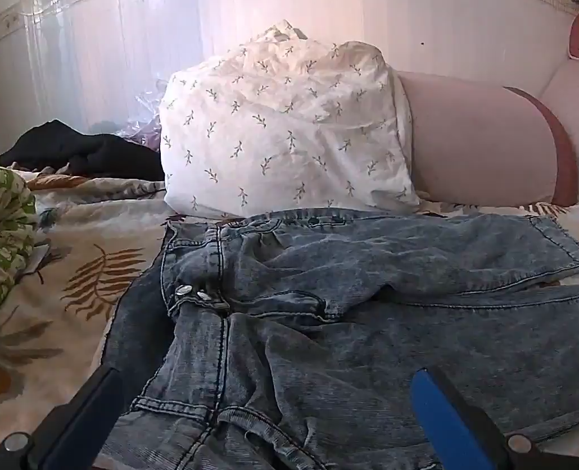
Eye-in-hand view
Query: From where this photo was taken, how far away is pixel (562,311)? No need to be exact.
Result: Roughly 30 cm from the viewpoint.
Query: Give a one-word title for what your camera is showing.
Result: Laundry
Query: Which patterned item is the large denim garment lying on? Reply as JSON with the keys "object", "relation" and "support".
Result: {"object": "denim garment", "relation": "on", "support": "leaf-patterned bedding"}
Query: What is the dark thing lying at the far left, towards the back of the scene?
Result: It is a crumpled piece of black cloth.
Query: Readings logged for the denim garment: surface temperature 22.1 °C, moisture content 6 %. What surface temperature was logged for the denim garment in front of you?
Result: The logged surface temperature of the denim garment is 22.1 °C.
